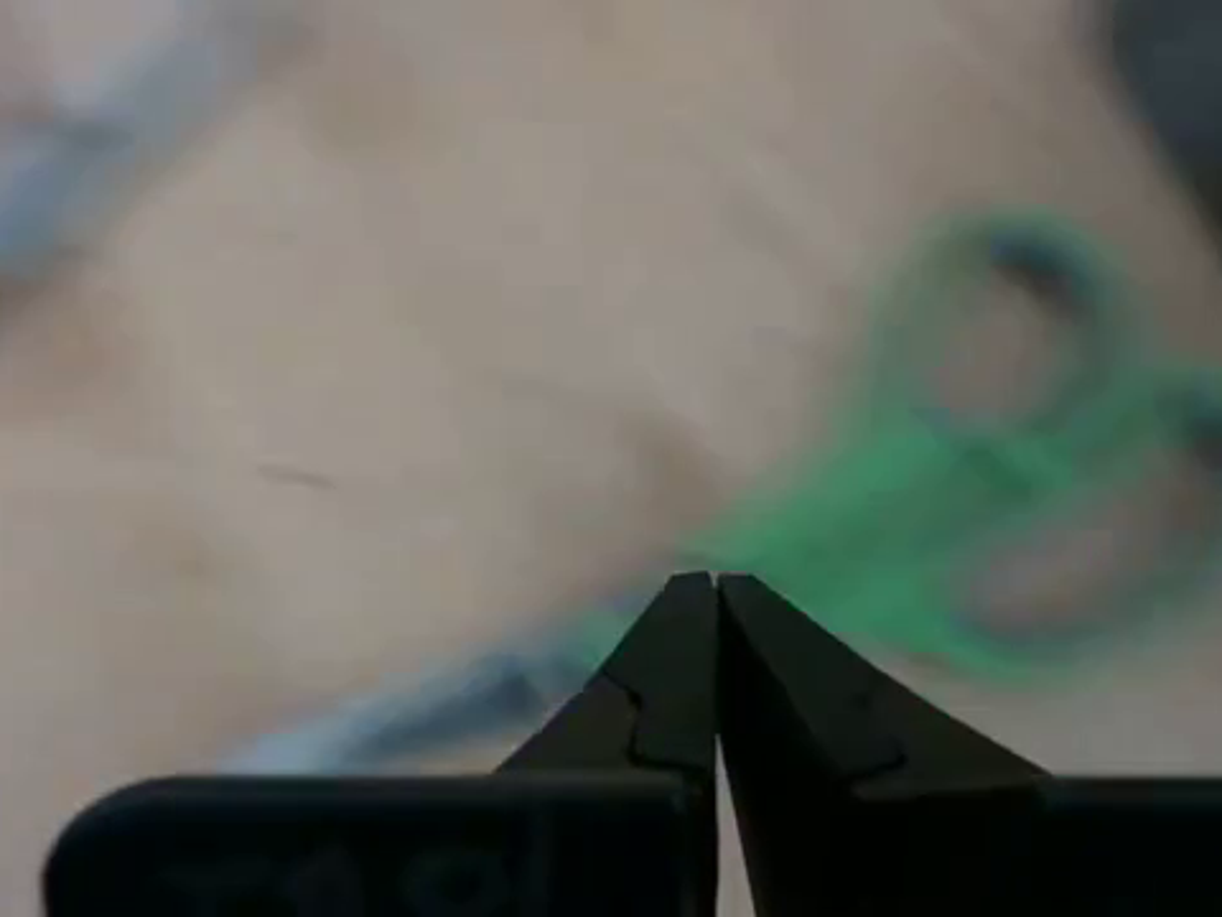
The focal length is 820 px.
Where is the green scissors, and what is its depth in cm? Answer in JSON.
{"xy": [933, 485], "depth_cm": 14.2}
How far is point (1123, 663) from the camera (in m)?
0.14
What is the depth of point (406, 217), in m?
0.15
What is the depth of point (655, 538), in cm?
13.8
